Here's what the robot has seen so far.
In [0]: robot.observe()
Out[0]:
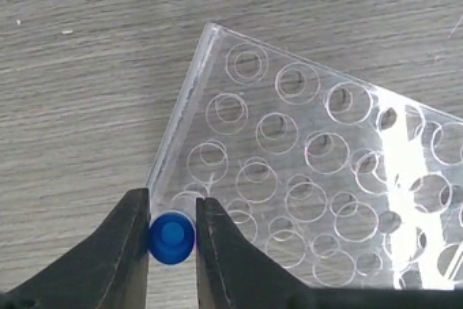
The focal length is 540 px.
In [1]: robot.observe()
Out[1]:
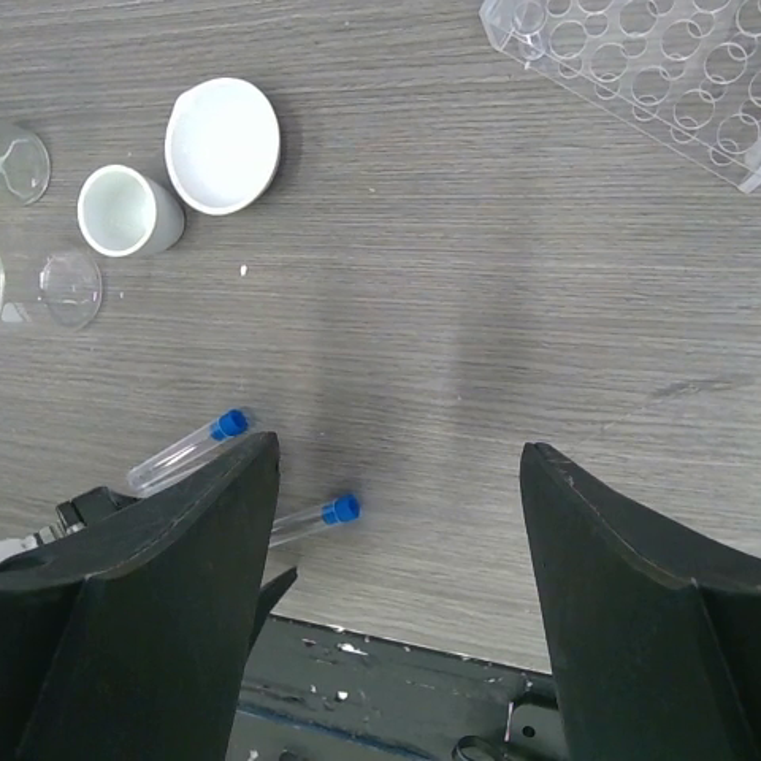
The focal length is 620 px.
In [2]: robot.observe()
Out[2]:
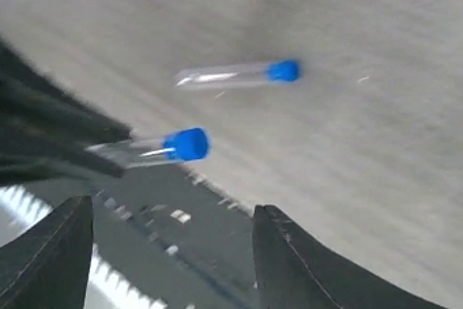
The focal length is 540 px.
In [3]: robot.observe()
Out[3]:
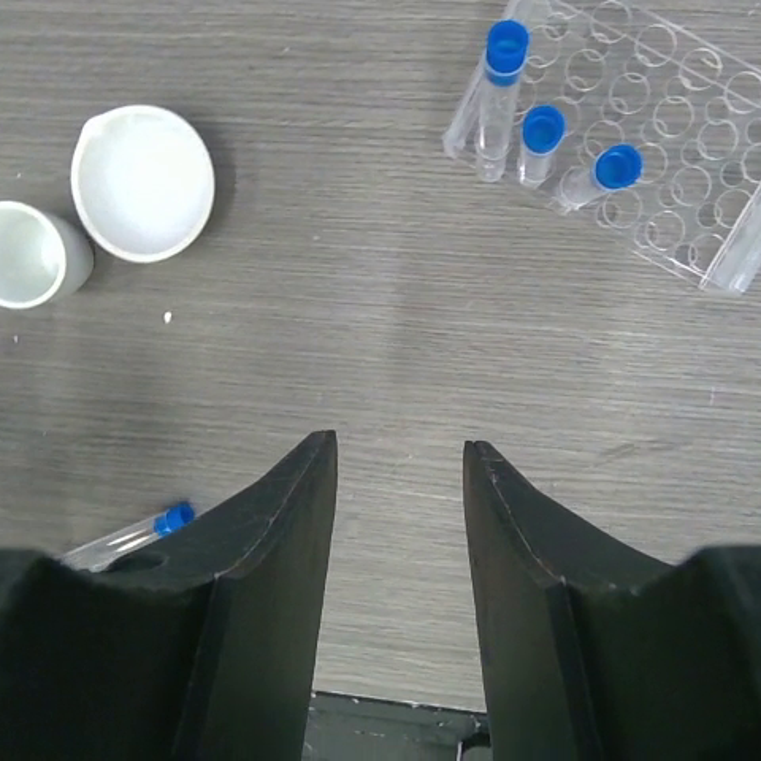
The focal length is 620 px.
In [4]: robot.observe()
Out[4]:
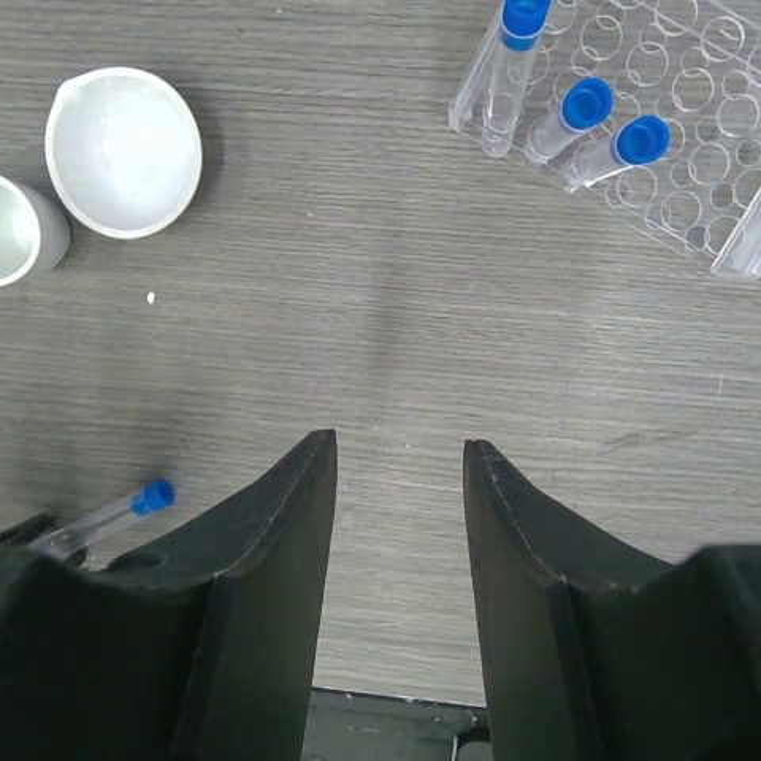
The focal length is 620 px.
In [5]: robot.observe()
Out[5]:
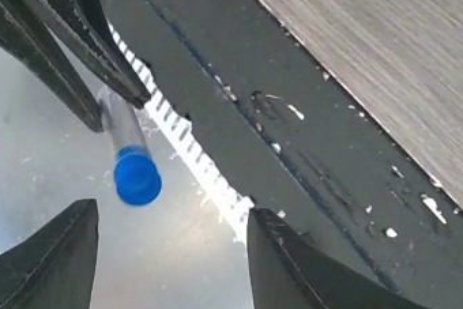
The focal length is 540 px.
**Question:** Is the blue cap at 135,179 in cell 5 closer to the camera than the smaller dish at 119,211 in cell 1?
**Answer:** yes

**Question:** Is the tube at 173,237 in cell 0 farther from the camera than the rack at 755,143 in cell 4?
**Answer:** no

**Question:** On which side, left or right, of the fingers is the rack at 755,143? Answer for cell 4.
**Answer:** right

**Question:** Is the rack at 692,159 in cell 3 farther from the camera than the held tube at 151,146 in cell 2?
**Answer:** yes

